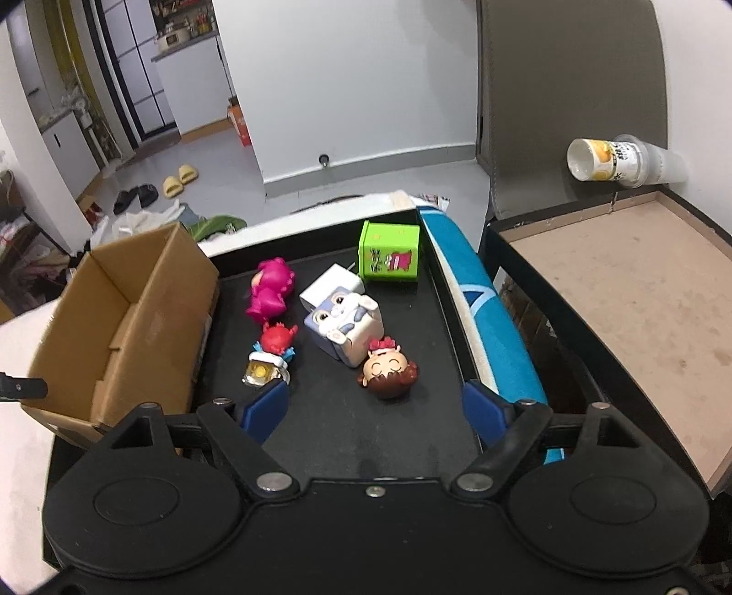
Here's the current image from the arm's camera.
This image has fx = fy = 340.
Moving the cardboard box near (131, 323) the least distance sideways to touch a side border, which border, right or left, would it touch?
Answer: left
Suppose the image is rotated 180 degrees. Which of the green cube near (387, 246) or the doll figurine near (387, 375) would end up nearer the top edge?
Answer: the doll figurine
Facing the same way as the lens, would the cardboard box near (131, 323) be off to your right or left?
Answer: left
